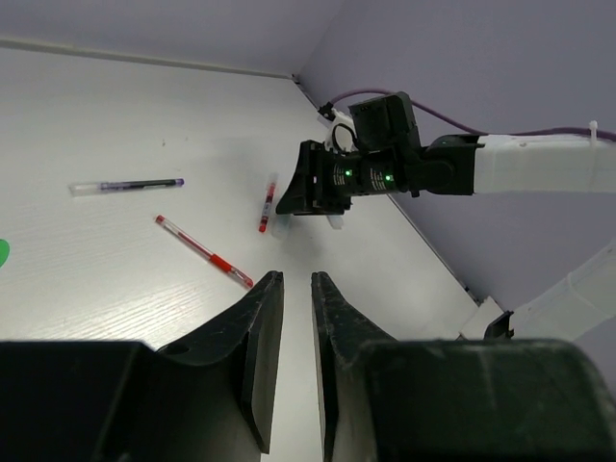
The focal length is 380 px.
Do I correct left or right to get aligned with the red pen near (161, 220)?
left

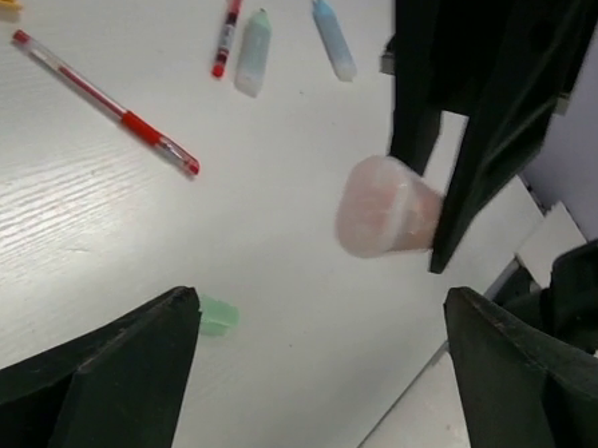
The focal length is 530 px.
Do I correct left or right to get aligned with the red pen near (171, 151)?
left

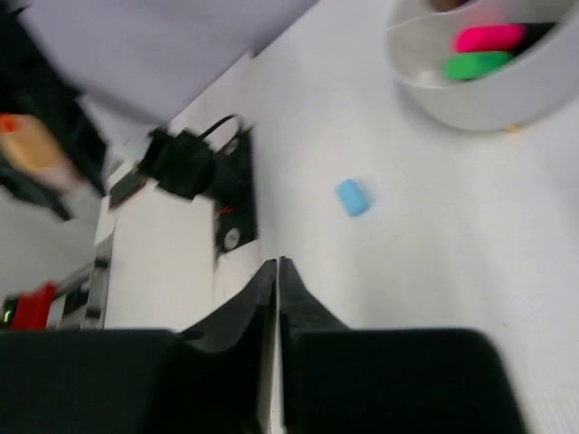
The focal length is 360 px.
Do I correct left or right to get aligned with the green marker near (467, 65)?
right

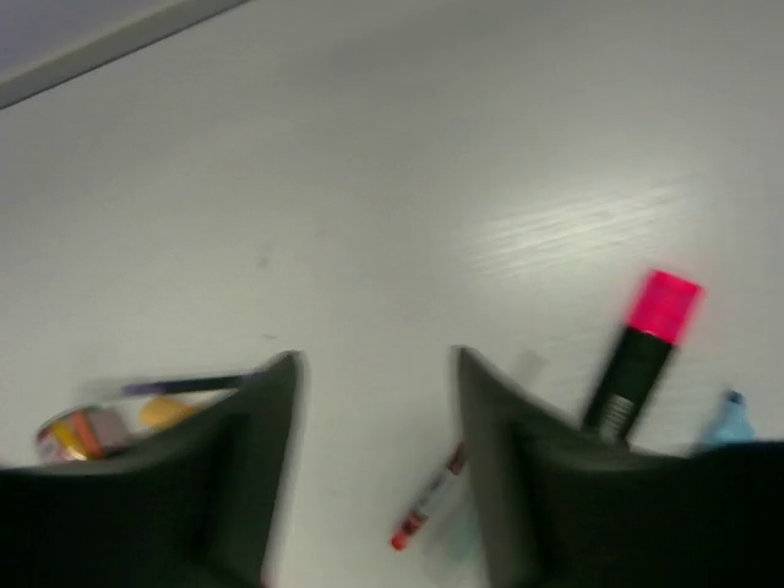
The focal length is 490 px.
Do I correct left or right to get aligned with the red pen near (431, 496)?
right

